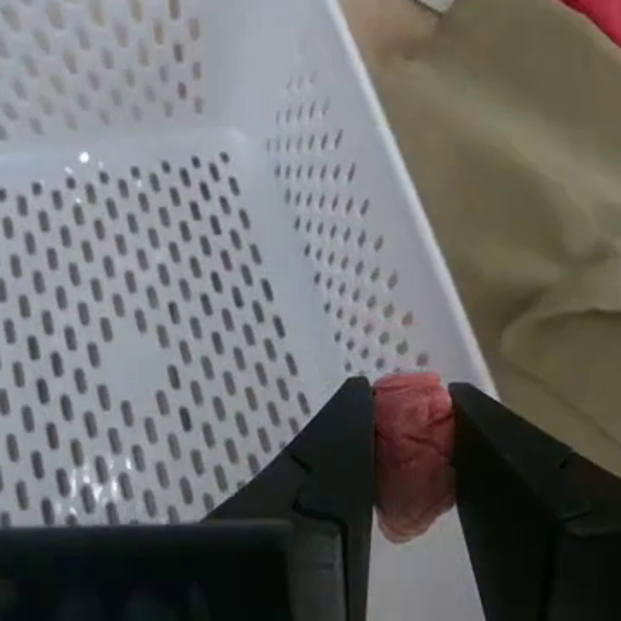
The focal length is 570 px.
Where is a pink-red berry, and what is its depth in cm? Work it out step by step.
Location: (411, 439)
Edges: (414, 373), (414, 537)
Apparent size = 537 − 373 = 164 px
Actual size ≈ 2.9 cm
Distance = focal length × actual size ÷ apparent size = 570 × 2.9 ÷ 164 = 10.1 cm
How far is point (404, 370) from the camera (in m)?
0.151
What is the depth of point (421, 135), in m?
0.213
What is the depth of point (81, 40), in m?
0.166
